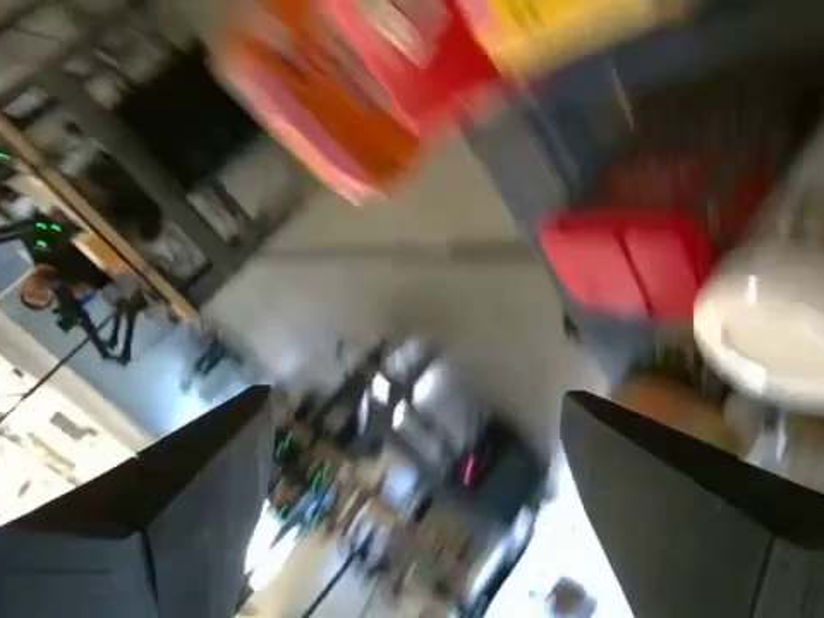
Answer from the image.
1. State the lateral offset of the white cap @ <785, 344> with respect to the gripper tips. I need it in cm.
right by 9.8 centimeters
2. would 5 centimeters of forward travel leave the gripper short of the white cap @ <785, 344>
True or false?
false
